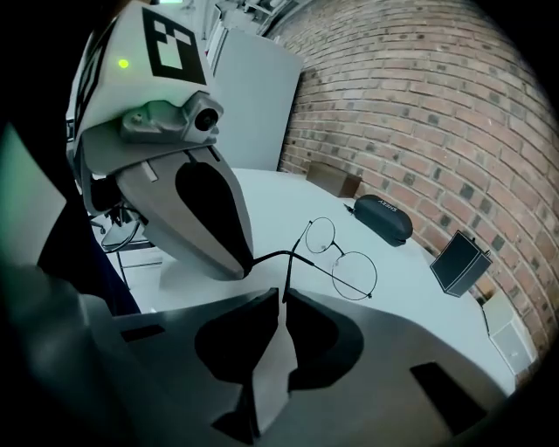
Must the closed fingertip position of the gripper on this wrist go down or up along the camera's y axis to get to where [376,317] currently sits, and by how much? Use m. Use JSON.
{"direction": "down", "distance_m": 0.053}

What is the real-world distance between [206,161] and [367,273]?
0.25m

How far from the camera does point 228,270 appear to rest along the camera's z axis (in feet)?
0.34

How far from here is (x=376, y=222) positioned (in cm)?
28.3

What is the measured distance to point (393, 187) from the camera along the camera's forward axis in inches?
15.39

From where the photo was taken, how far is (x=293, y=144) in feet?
2.71

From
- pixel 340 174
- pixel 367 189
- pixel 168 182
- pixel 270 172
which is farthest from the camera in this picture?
pixel 270 172

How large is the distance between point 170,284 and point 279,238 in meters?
0.15

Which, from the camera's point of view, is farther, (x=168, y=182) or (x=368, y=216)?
(x=368, y=216)

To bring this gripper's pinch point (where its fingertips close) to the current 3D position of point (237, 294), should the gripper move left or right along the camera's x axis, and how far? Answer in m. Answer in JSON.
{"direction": "left", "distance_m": 0.039}

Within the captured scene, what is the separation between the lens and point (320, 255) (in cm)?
19.0

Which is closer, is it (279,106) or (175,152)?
(175,152)

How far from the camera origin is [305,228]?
0.24 metres

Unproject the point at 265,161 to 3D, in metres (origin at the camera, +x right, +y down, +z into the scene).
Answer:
(-0.120, -0.426, 0.831)

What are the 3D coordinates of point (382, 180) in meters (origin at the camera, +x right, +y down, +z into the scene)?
(0.381, -0.170, 0.423)

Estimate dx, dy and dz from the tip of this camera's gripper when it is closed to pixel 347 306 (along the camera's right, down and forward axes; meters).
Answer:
(0.078, 0.038, 0.017)

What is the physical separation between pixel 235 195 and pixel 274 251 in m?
0.09

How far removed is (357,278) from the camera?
0.16 m

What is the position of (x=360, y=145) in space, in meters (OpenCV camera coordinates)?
(0.330, -0.338, 0.466)

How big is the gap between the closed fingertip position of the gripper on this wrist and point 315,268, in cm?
7.9

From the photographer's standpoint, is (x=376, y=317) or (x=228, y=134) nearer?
(x=376, y=317)

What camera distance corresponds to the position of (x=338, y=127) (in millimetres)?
529

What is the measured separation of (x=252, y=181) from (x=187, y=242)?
0.37 metres

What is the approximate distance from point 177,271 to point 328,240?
0.23 metres

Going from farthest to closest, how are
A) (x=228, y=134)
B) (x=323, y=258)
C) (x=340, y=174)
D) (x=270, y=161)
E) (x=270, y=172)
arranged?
(x=270, y=161) > (x=228, y=134) > (x=270, y=172) > (x=340, y=174) > (x=323, y=258)

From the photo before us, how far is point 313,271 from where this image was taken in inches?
6.39

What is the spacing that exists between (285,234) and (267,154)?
0.77m
